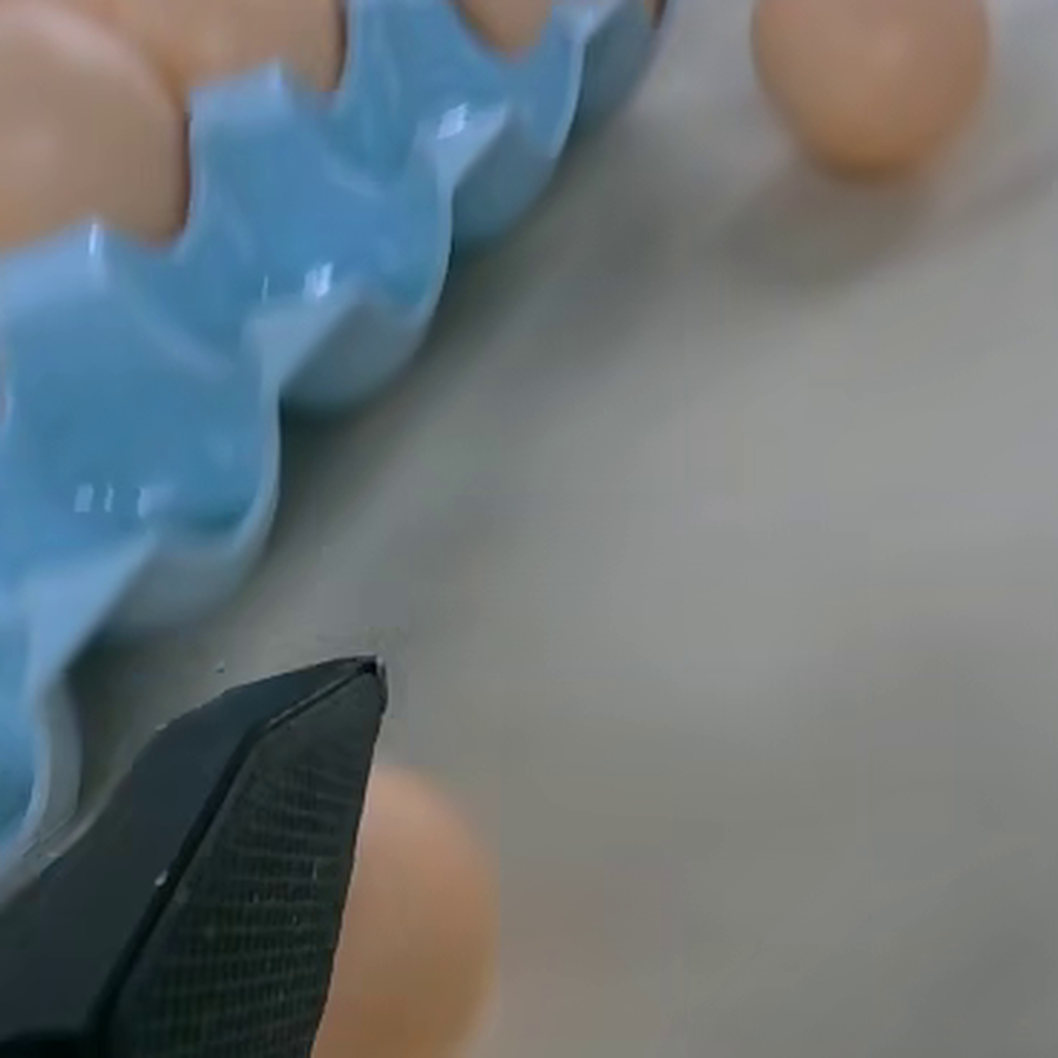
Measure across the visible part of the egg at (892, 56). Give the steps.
True size ~ 4.4 cm
Edges: (754, 56), (990, 56)
Apparent size = 990 - 754 = 236 px
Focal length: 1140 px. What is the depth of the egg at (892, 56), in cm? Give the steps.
Distance from the camera = focal length * true size / apparent size = 1140 * 4.4 / 236 = 21.3 cm
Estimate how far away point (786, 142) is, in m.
0.235
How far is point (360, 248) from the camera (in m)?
0.193
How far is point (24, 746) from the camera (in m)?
0.149
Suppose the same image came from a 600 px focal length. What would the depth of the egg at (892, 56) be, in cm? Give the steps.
Distance from the camera = focal length * true size / apparent size = 600 * 4.4 / 236 = 11.2 cm
